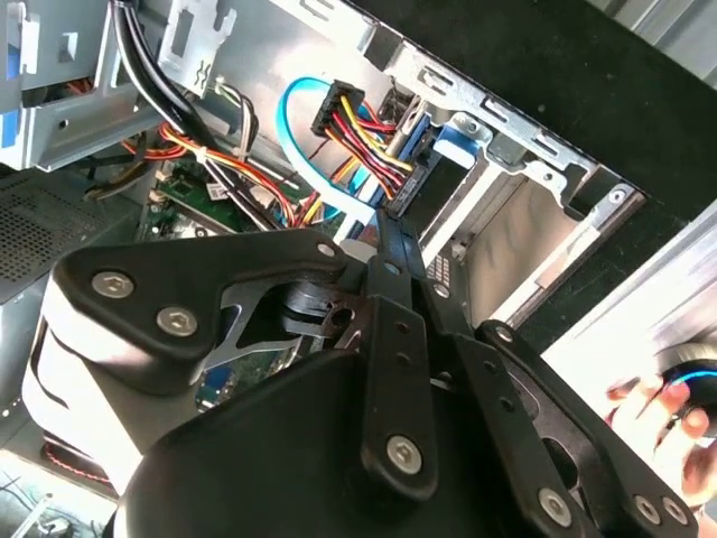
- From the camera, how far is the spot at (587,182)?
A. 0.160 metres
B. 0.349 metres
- A
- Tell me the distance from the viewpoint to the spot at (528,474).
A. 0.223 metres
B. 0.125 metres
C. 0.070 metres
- C
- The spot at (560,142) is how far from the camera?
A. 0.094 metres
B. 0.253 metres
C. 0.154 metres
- C
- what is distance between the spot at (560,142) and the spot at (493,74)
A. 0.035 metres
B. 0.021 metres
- A
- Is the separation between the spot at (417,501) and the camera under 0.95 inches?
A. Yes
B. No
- B
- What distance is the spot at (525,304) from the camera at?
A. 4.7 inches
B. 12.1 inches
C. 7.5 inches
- C
